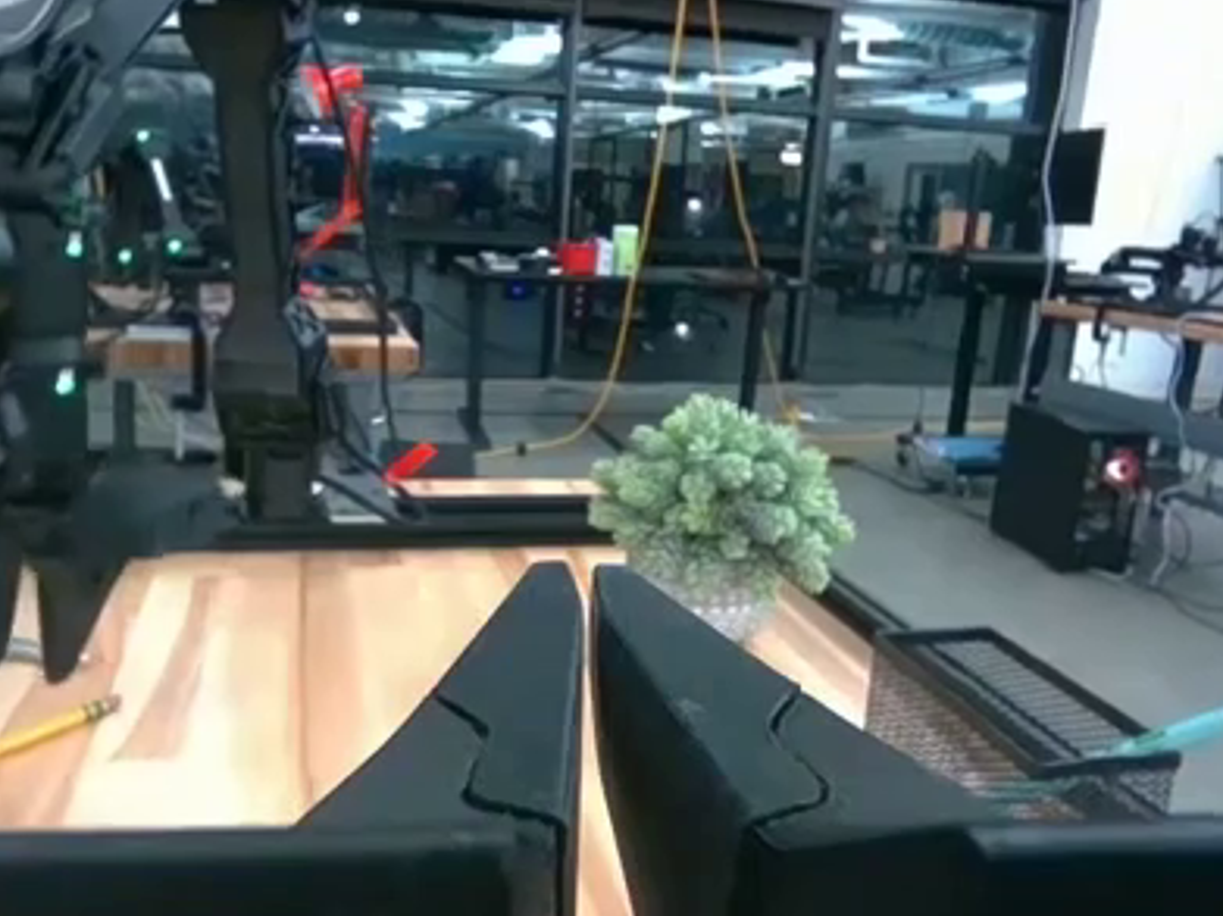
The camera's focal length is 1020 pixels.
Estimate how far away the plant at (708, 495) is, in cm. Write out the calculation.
Physical span ≈ 12.9 cm
Endpoints: (620, 457), (829, 549)
Span in pixels = √((829 - 620)² + (549 - 457)²) = 228 px
Distance = focal length · physical span / span in pixels = 1020 · 12.9 / 228 = 57.7 cm
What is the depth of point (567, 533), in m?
0.788
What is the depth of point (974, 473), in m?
3.996
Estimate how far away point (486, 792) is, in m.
0.061
